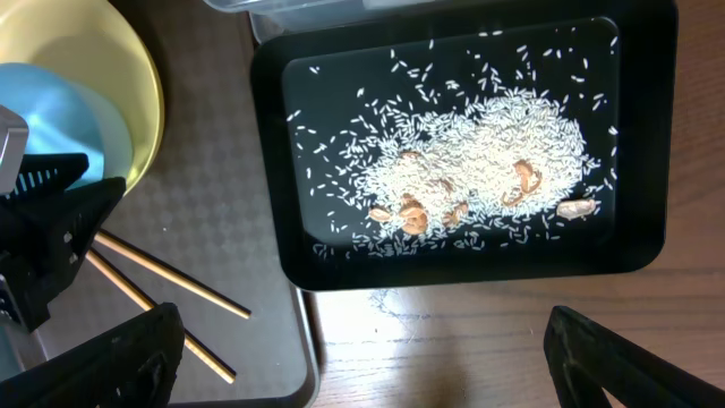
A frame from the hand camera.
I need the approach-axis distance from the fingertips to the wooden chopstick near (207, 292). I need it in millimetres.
About 198 millimetres
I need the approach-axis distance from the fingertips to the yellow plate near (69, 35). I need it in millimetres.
About 251 millimetres
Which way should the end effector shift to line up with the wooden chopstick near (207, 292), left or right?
Left
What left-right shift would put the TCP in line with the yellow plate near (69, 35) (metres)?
0.237 metres left
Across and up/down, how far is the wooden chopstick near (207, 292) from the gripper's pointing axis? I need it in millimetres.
140 millimetres left, 144 millimetres down
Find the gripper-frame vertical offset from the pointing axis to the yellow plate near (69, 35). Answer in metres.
0.071 metres up
